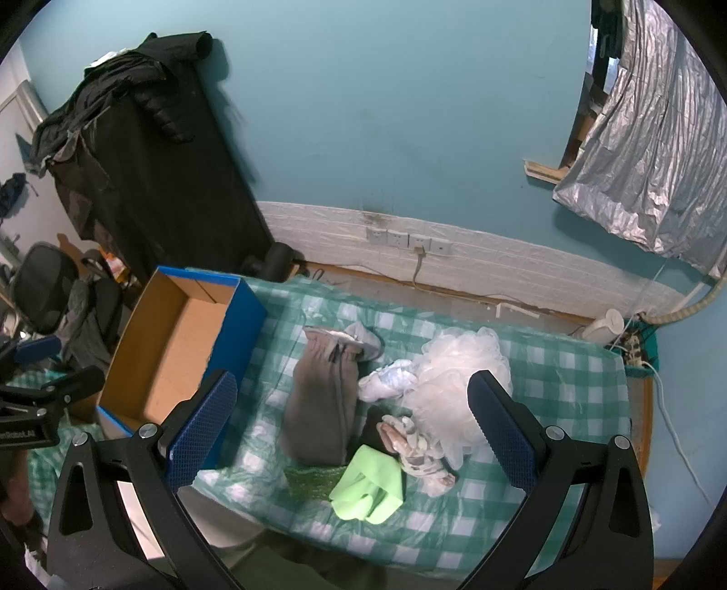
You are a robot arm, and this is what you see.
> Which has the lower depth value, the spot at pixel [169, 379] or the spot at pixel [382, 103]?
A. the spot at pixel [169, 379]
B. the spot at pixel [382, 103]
A. the spot at pixel [169, 379]
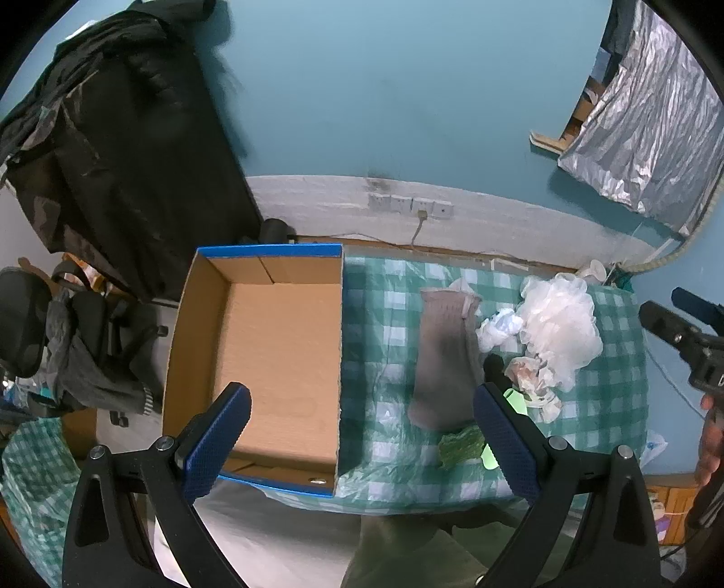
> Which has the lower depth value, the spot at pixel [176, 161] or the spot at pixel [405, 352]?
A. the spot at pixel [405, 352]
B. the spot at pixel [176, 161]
A. the spot at pixel [405, 352]
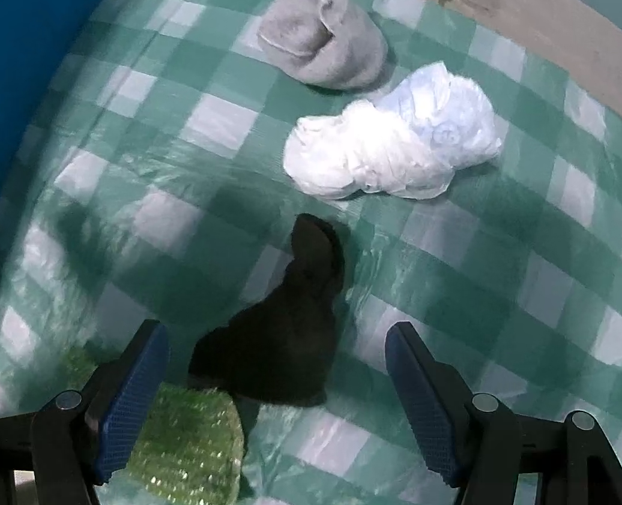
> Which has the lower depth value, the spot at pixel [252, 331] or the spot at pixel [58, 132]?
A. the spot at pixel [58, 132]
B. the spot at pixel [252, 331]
B. the spot at pixel [252, 331]
